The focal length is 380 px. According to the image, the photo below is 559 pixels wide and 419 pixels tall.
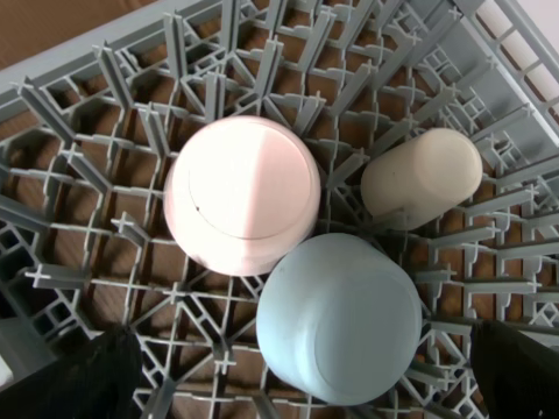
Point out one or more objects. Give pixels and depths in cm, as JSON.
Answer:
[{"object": "white bowl", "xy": [241, 192], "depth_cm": 25.0}, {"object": "blue bowl", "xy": [340, 314], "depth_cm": 23.3}]

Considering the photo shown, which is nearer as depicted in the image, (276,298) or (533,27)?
(276,298)

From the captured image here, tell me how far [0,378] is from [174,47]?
255 millimetres

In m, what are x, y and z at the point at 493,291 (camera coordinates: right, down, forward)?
(0.186, 0.072, 0.318)

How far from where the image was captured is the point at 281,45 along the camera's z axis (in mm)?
284

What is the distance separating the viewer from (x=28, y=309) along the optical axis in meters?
0.290

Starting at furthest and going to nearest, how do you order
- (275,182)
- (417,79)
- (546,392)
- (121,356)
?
1. (417,79)
2. (275,182)
3. (121,356)
4. (546,392)

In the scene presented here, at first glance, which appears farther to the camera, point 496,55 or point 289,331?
point 496,55

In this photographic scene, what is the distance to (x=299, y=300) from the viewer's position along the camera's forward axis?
23.5 cm

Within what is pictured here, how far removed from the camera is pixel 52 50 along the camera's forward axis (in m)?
0.317

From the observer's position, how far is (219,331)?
1.005ft

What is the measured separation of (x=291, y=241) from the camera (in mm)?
254

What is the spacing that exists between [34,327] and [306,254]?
20.7cm

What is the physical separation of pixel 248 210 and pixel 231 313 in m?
0.114

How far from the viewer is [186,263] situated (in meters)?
0.316

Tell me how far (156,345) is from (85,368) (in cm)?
24.5

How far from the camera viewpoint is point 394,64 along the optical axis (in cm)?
36.4

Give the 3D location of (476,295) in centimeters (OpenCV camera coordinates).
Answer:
(19.3, 8.4, 35.8)
